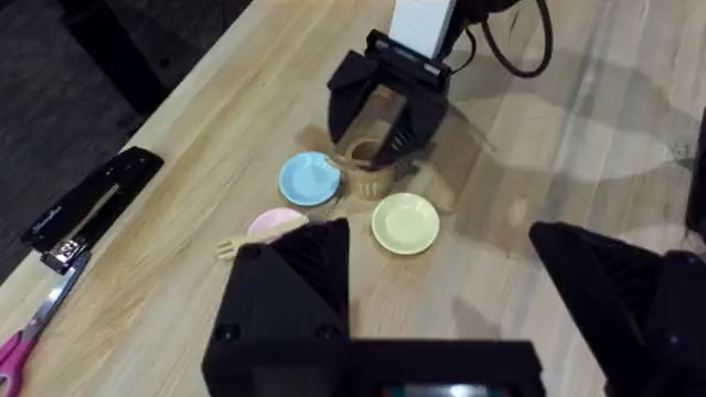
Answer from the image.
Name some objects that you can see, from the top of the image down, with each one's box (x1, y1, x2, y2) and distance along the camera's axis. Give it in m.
black stapler: [21, 147, 163, 275]; 0.470 m
blue plate: [279, 152, 341, 206]; 0.521 m
yellow plate: [372, 193, 440, 255]; 0.486 m
pink plate: [247, 207, 303, 235]; 0.493 m
wooden fork: [216, 216, 310, 260]; 0.485 m

